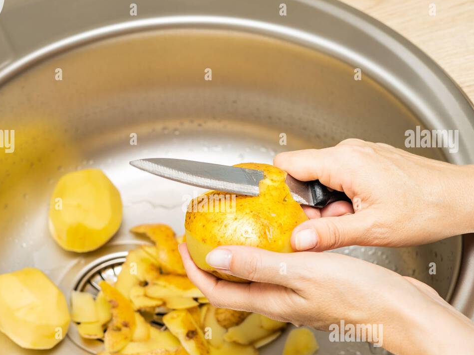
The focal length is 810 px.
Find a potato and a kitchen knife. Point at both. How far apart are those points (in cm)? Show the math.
Potato: at (245, 220), depth ≈ 53.0 cm
Kitchen knife: at (235, 179), depth ≈ 53.9 cm
Gap in the image plane ≈ 2.8 cm
Depth gap = 53.9 − 53.0 = 0.9 cm
Distance = √(gap in the image plane² + depth gap²) = √(2.8² + 0.9²) = 2.9 cm
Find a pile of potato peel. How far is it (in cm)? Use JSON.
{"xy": [174, 309], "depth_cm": 67.5}
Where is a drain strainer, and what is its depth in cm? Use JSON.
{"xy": [92, 287], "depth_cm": 70.8}
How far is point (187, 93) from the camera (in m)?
0.76
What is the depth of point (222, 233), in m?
0.53
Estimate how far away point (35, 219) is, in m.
0.73
